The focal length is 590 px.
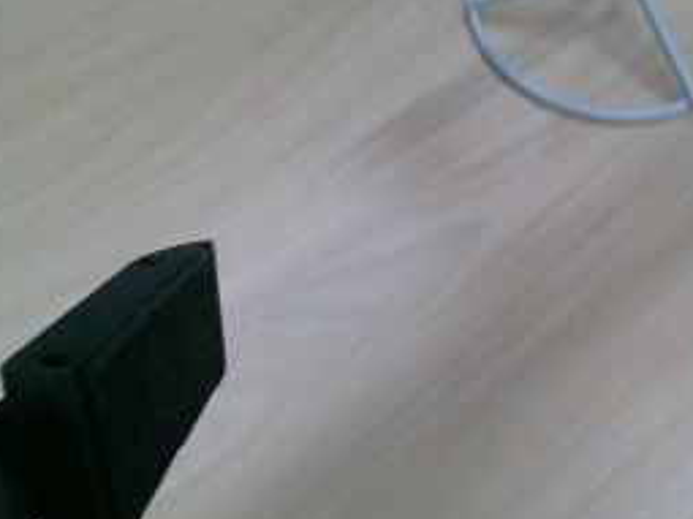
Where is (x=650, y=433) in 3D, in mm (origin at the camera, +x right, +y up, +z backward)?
(109, -63, -197)

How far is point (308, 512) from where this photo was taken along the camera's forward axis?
0.653 feet

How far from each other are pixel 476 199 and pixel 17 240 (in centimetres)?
18.6

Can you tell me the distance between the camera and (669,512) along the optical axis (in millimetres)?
186

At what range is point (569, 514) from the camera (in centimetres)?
18.9

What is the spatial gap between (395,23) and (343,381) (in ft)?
0.574

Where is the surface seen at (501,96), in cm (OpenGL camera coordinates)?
(7.1, 7.4, -26.2)

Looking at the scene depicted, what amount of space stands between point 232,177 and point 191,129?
0.033 m

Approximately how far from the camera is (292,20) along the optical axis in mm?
291

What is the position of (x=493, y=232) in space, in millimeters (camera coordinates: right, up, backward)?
(60, 11, -235)

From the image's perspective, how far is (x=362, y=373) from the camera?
0.217 meters

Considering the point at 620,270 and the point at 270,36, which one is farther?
the point at 270,36

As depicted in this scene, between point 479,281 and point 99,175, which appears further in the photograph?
point 99,175

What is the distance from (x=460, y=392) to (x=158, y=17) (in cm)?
22.8

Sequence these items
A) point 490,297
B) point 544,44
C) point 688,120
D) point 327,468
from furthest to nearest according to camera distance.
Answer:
point 544,44, point 688,120, point 490,297, point 327,468

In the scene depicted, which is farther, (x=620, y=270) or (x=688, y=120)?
(x=688, y=120)

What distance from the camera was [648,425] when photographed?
0.199 meters

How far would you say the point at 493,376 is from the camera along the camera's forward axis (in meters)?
0.212

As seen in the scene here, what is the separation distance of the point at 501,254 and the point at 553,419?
67mm

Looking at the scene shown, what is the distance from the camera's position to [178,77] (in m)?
0.282

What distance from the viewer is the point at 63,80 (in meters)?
0.286

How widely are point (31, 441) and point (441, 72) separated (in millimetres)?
241

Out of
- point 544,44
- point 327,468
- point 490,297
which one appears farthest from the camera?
point 544,44
